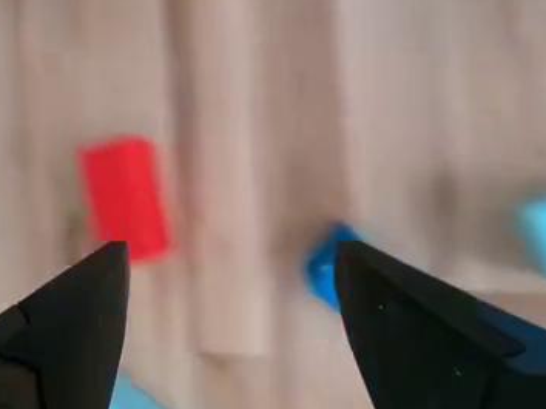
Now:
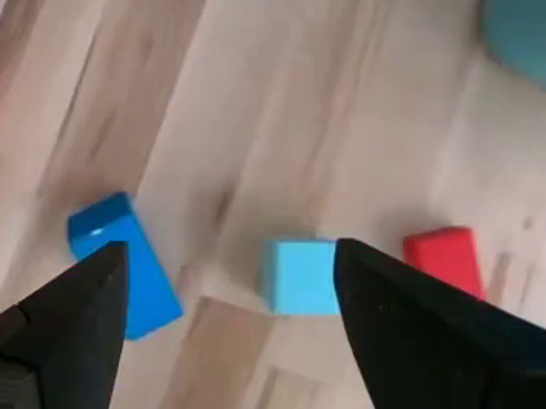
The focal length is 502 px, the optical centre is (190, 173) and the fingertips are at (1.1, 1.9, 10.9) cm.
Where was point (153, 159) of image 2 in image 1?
[354, 177]
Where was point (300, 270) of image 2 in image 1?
out of view
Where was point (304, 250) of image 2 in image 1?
out of view
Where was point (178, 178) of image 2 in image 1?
[388, 183]
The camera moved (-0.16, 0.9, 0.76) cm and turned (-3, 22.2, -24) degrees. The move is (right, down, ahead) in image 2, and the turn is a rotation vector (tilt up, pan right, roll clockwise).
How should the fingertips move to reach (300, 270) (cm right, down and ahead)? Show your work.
Same point in image 1: out of view, so can't triangulate
Depth ≈ 21.0 cm
Right of the camera = (x − centre x) × depth ÷ focal length = (300 − 190) × 21.0 ÷ 502 = 4.6 cm
Down from the camera = (y − centre y) × depth ÷ focal length = (270 − 173) × 21.0 ÷ 502 = 4.1 cm
Offset = (right, down, depth) − fingertips = (4.6, 4.1, 21.0) − (1.1, 1.9, 10.9) = (3.5, 2.2, 10.1) cm
Between the fingers? no
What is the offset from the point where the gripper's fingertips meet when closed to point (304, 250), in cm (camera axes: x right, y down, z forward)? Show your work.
Same point in image 1: out of view, so can't triangulate
Depth ≈ 21.1 cm
Right of the camera = (x − centre x) × depth ÷ focal length = (304 − 190) × 21.1 ÷ 502 = 4.8 cm
Down from the camera = (y − centre y) × depth ÷ focal length = (250 − 173) × 21.1 ÷ 502 = 3.2 cm
Offset = (right, down, depth) − fingertips = (4.8, 3.2, 21.1) − (1.1, 1.9, 10.9) = (3.7, 1.3, 10.2) cm
Between the fingers? no
